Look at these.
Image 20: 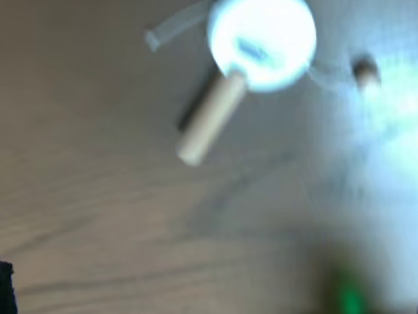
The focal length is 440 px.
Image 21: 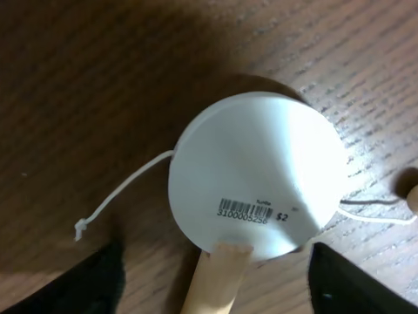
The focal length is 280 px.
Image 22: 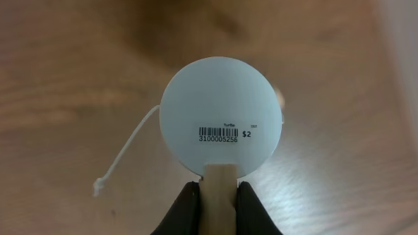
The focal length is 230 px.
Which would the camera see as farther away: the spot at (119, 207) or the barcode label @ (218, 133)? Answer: spot at (119, 207)
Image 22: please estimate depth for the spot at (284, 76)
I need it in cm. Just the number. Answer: 20.3
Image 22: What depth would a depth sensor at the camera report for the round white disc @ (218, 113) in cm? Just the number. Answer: 8.9
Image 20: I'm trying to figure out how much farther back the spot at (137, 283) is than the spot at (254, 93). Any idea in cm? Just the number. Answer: 10.9
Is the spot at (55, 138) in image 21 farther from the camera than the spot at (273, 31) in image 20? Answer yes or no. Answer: no
